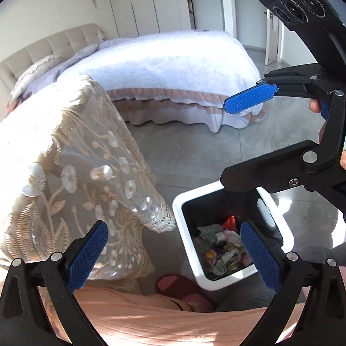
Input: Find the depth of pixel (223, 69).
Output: 58.5 centimetres
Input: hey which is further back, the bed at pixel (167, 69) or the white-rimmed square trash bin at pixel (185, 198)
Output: The bed
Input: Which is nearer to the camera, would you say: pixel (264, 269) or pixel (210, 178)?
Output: Pixel (264, 269)
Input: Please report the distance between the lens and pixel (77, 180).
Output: 13.2 centimetres
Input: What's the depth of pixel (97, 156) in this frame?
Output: 15.1 centimetres
